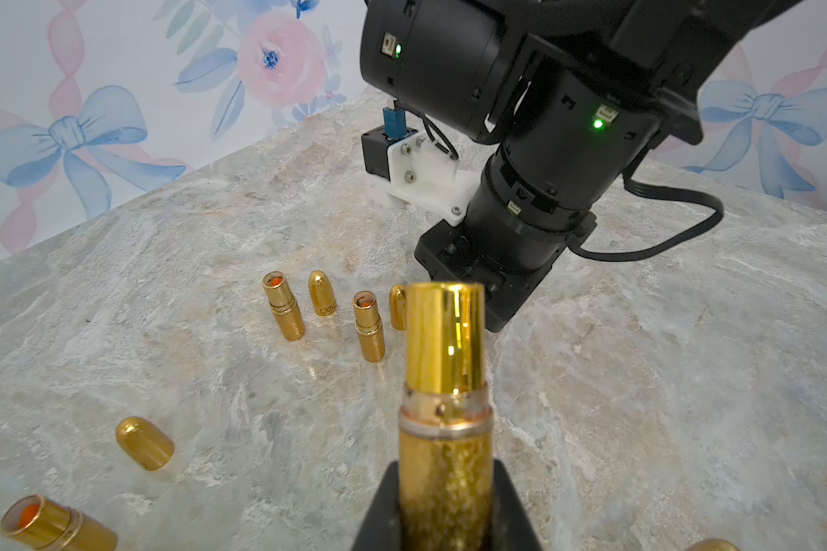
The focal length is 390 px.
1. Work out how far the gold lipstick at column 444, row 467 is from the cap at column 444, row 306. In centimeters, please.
2.7 cm
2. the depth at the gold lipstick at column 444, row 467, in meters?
0.069 m
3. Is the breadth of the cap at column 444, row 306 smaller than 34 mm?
yes
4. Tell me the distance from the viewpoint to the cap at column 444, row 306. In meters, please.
0.072 m
